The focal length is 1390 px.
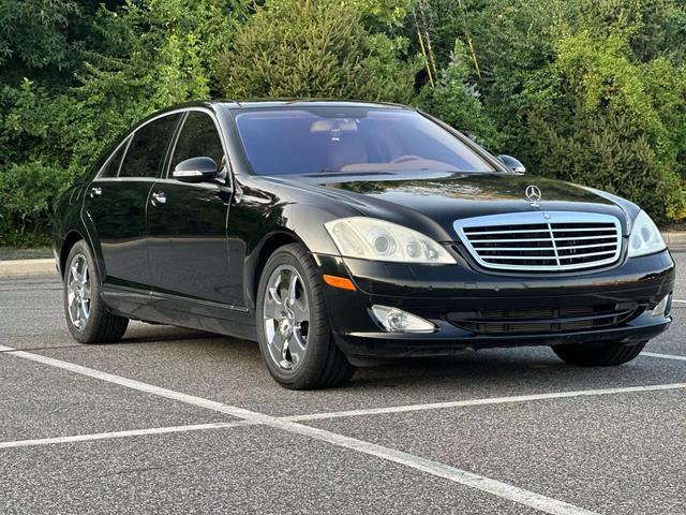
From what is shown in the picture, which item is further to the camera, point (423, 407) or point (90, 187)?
point (90, 187)

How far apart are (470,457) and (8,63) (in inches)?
768

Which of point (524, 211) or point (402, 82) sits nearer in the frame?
point (524, 211)

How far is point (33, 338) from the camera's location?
10.1m

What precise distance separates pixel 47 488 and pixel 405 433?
1674 millimetres

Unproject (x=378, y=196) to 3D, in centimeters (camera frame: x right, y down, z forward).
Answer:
(19, -32, 732)

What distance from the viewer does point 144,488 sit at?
5.14m

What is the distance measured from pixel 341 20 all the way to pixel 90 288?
13.5 meters

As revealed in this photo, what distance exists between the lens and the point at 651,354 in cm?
875

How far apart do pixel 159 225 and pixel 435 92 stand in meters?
17.7

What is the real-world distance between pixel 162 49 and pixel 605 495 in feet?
63.9

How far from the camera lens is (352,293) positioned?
6.97 metres

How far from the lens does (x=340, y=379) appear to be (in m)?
7.38

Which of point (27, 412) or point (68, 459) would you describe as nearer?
point (68, 459)

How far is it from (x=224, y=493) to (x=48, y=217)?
687 inches

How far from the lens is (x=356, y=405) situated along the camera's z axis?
694cm

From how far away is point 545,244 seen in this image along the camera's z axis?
718 cm

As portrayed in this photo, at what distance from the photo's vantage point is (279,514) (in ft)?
15.5

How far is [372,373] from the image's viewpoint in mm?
8016

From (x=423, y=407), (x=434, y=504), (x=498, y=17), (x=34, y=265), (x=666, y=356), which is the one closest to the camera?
(x=434, y=504)

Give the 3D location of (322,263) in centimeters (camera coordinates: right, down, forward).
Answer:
(-11, 3, 710)

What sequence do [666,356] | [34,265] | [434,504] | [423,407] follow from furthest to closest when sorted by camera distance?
[34,265] > [666,356] > [423,407] > [434,504]

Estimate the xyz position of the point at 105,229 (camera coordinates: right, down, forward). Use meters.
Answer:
(-1.60, -0.19, 9.38)
